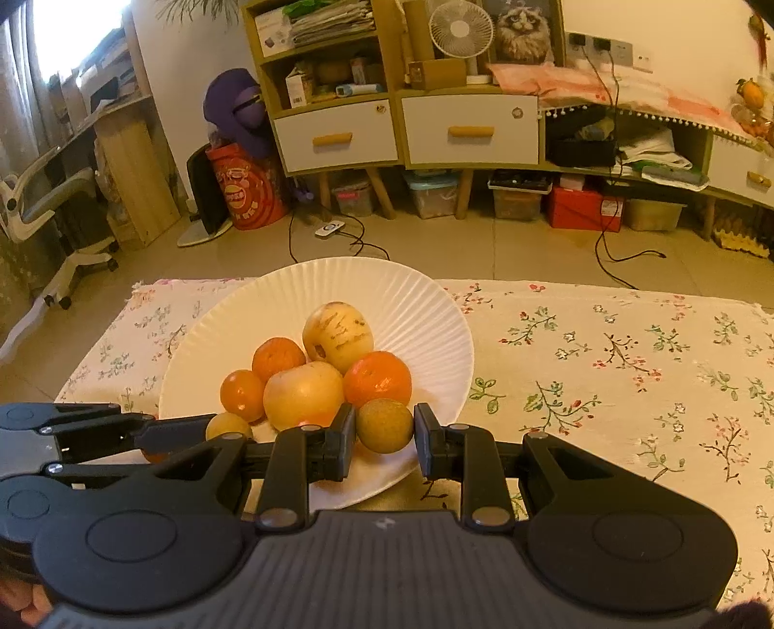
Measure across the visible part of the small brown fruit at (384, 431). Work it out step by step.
Real span ≈ 2.3 cm
Opposite edges: (384, 398), (384, 454)
Span in pixels = 454 - 398 = 56 px
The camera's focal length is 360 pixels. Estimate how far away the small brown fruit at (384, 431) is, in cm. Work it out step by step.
Distance from the camera = focal length * real span / span in pixels = 360 * 2.3 / 56 = 14.8 cm
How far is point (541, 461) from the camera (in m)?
0.078
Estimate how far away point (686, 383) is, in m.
0.187
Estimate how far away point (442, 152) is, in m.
0.886
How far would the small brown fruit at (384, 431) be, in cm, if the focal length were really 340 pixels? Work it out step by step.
Distance from the camera = focal length * real span / span in pixels = 340 * 2.3 / 56 = 14.0 cm
